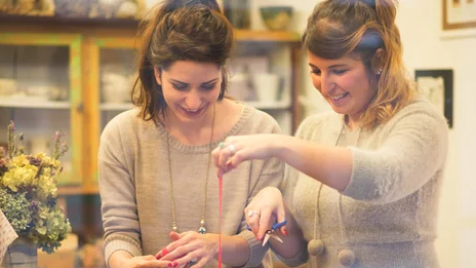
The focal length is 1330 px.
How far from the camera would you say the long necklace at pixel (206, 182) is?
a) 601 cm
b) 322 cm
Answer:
b
